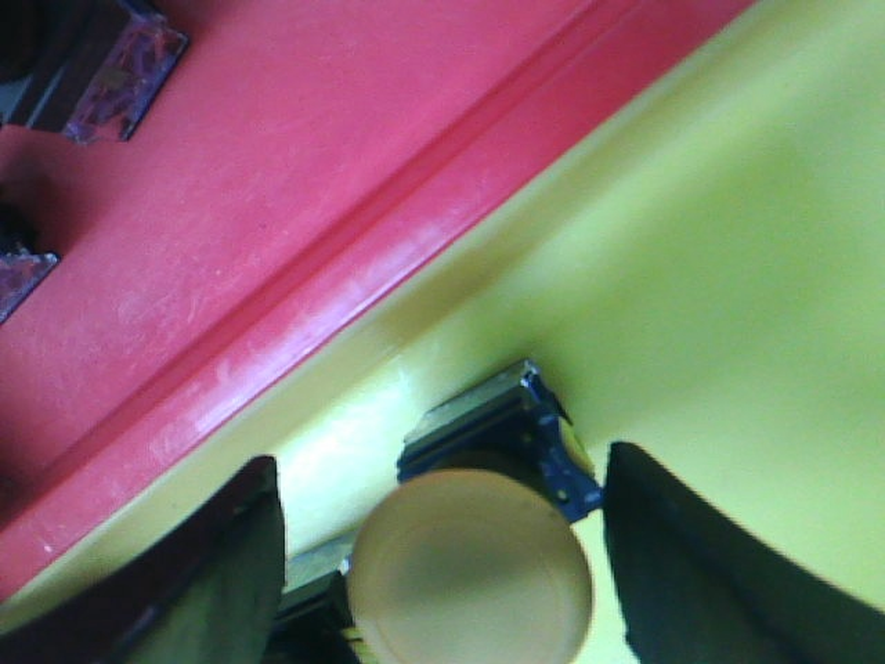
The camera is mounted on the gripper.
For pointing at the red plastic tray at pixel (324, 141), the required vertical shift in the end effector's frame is up.
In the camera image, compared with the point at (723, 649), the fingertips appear higher.
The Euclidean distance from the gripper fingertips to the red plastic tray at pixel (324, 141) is 9.5 centimetres.
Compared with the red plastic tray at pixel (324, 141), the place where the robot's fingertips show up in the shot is lower.
